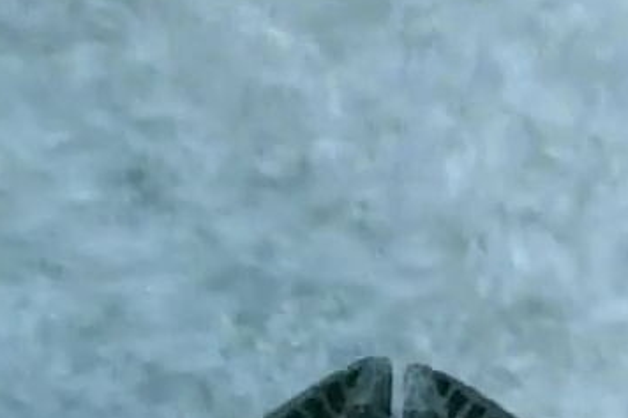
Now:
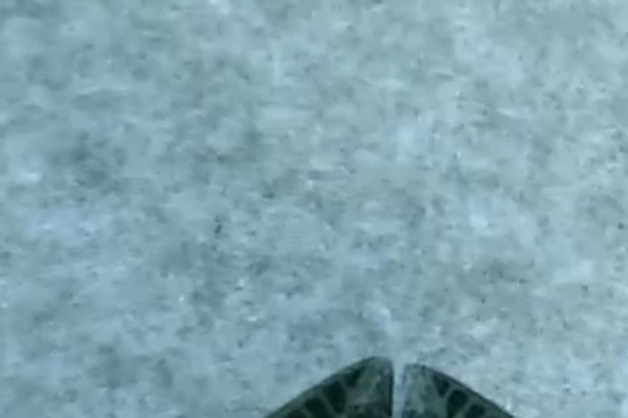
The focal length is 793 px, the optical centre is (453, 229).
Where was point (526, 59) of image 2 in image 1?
[573, 103]
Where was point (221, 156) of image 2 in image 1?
[273, 182]
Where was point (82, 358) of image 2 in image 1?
[126, 373]
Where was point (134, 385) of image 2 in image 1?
[176, 401]
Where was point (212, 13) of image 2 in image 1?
[274, 45]
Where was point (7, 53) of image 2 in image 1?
[74, 75]
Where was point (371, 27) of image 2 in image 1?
[423, 66]
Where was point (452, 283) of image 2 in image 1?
[491, 316]
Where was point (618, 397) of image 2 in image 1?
out of view
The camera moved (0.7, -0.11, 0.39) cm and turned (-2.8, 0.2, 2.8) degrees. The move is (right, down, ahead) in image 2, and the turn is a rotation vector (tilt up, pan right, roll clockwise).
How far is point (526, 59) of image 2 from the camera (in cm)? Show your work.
Same point in image 1: (573, 103)
Lens distortion: small
With the camera's turn undone = (573, 103) rotated by (2.8, -0.2, -2.8) degrees = (564, 57)
Shift in x = 564 - 526 = 38 px
Pixels from centre = 564 - 453 = 111 px
Depth = (focal length · move right - pixels from centre · move ahead) / shift = (793 · 0.7 - 111 · 0.39) / 38 = (555.1 - 43.29) / 38 = 511.81 / 38 = 13.5 cm
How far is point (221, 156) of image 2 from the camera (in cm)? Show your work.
Same point in image 1: (273, 182)
Lens distortion: small
With the camera's turn undone = (273, 182) rotated by (2.8, -0.2, -2.8) degrees = (266, 152)
Shift in x = 266 - 221 = 45 px
Pixels from centre = 266 - 453 = -187 px
Depth = (focal length · move right - pixels from centre · move ahead) / shift = (793 · 0.7 - (-187) · 0.39) / 45 = (555.1 - (-72.93)) / 45 = 628.03 / 45 = 14.0 cm
